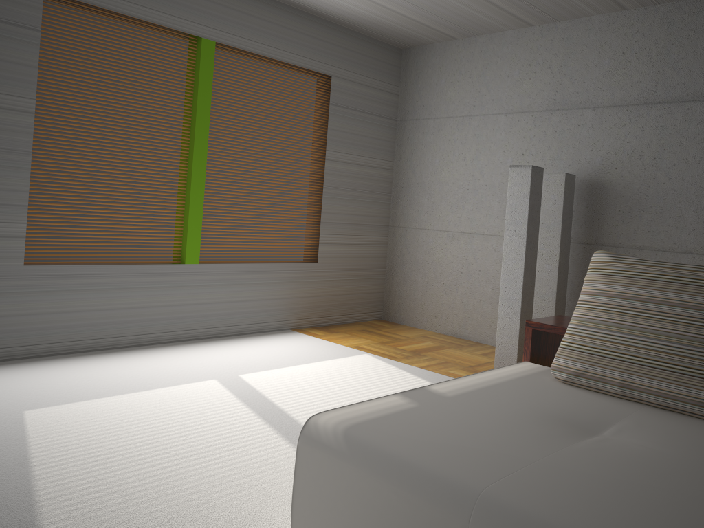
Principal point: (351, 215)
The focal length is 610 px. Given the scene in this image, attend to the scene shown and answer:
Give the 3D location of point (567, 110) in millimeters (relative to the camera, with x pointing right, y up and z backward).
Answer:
(1987, 968, -5603)

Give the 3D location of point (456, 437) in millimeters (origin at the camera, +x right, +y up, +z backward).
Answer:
(334, -708, -1938)

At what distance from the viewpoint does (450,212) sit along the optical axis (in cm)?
645

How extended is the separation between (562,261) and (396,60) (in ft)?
10.0

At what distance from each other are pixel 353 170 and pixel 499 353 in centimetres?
259

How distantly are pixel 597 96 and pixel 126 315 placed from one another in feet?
14.5

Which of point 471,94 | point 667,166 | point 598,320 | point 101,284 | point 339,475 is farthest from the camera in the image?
point 471,94

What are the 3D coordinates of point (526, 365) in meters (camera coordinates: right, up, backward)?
(0.86, -0.74, -3.02)

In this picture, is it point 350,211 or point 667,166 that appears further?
point 350,211

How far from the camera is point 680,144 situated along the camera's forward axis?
4.92 meters

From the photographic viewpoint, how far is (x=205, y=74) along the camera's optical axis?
5.20 m

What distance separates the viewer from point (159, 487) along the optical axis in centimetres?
254

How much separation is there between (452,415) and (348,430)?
0.42 meters

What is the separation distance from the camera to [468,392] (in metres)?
2.46

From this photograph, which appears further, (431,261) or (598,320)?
(431,261)

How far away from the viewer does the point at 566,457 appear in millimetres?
1842

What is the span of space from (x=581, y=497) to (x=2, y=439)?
2.65 m

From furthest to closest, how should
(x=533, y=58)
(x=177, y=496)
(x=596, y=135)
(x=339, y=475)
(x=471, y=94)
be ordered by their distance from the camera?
(x=471, y=94), (x=533, y=58), (x=596, y=135), (x=177, y=496), (x=339, y=475)

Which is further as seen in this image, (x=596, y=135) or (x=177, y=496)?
(x=596, y=135)

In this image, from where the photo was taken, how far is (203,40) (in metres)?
5.18

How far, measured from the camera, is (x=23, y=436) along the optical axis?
2959 millimetres

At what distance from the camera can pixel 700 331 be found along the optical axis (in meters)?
2.43

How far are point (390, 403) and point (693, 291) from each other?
1373 millimetres
